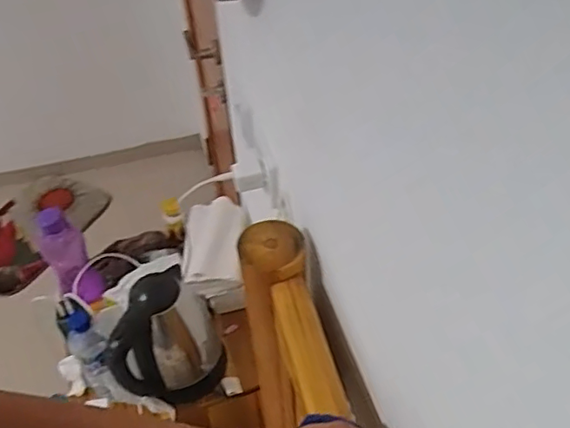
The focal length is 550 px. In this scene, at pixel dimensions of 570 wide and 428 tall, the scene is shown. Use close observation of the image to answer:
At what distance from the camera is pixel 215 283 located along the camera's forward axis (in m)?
1.073

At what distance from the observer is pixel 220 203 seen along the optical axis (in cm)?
119.3

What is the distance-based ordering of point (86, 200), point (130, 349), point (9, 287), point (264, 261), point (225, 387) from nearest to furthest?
point (264, 261), point (130, 349), point (225, 387), point (9, 287), point (86, 200)

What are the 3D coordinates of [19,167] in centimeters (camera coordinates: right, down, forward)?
(-107.3, -19.0, 227.6)

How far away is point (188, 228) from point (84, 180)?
4.901 feet

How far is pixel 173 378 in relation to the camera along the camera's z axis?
39.12 inches

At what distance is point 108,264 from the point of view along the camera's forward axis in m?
1.234

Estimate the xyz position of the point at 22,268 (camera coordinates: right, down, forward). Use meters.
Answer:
(-0.937, 0.195, 2.004)

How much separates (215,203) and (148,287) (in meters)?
0.323

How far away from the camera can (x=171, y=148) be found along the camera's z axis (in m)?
2.465

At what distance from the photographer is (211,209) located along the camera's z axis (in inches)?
47.14

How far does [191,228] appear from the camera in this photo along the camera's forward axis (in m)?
1.191

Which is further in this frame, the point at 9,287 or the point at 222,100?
the point at 9,287

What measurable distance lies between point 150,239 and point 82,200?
1.151 m

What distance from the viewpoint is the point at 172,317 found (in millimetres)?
921

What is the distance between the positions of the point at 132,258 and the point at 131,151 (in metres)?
1.339

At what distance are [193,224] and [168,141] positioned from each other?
1344 mm

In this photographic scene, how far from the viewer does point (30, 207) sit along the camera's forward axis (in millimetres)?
2418

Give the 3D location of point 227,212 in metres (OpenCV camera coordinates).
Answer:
(-0.122, -0.004, 1.167)

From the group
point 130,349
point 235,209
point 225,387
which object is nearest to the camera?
point 130,349

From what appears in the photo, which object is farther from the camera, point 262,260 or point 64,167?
point 64,167

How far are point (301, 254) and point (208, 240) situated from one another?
55.8 cm

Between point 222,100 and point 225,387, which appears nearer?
point 225,387
